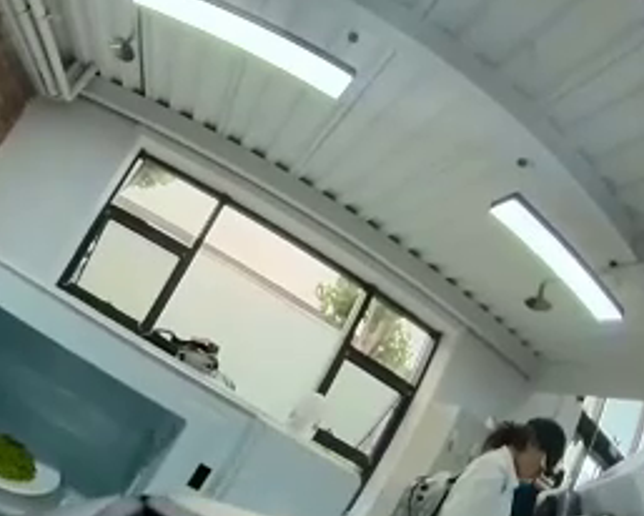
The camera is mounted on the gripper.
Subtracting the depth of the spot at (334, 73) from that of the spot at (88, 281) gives 3 ft.
